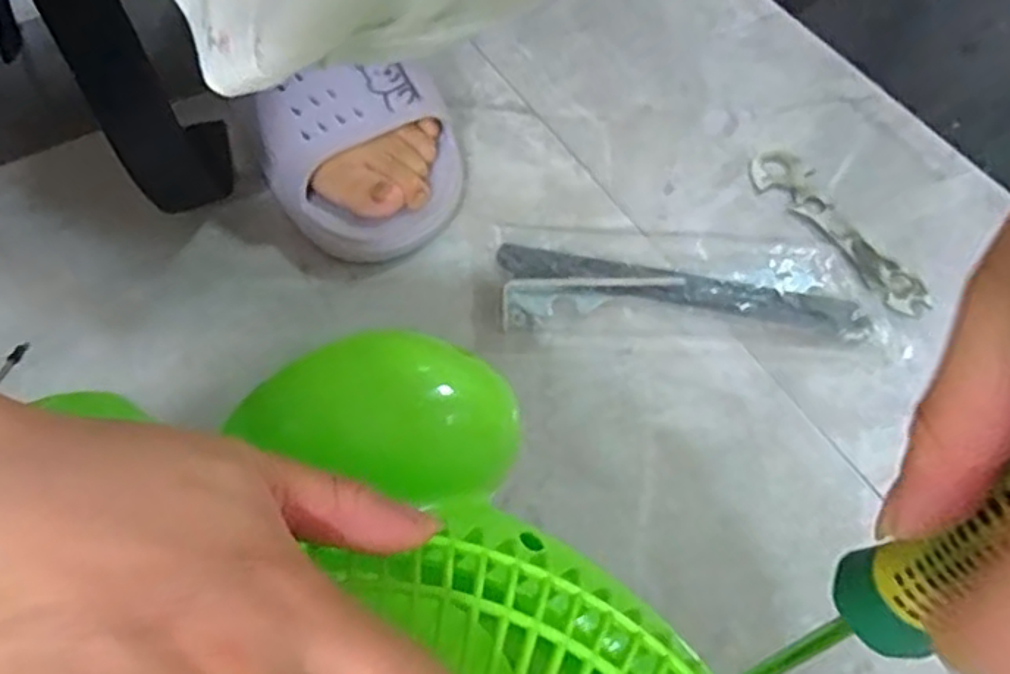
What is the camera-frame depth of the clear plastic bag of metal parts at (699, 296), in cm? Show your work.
Opposite edges: (501, 312), (908, 338)
Physical span across the view ≈ 22.0 cm
Span in the image = √((908 - 501)² + (338 - 312)²) = 408 px
Focal length ≈ 820 px
Distance = focal length · physical span / span in the image = 820 · 22.0 / 408 = 44.2 cm
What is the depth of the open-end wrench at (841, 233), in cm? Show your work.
Opposite edges: (756, 156), (929, 308)
Physical span across the view ≈ 13.3 cm
Span in the image = √((929 - 756)² + (308 - 156)²) = 230 px
Distance = focal length · physical span / span in the image = 820 · 13.3 / 230 = 47.4 cm
